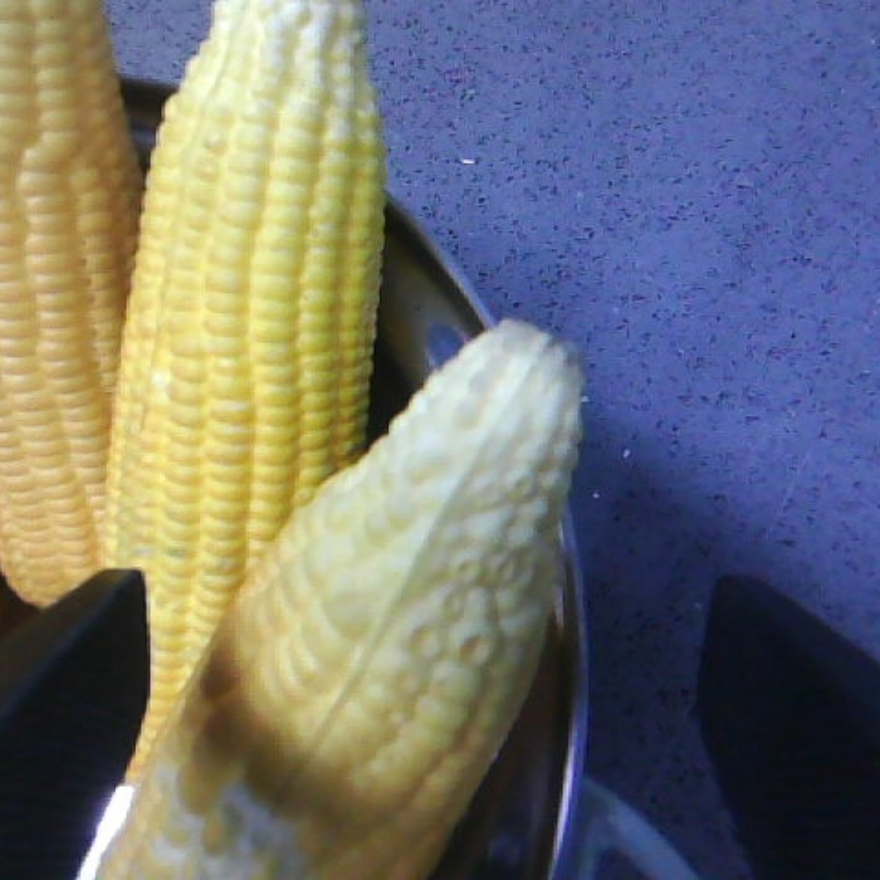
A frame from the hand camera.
the corn located at [253, 307] up/down from approach axis (gripper frame): Up 3.2 cm
lateral correction for the corn located at [253, 307]: Left
gripper approach offset of the corn located at [253, 307]: 5.0 cm
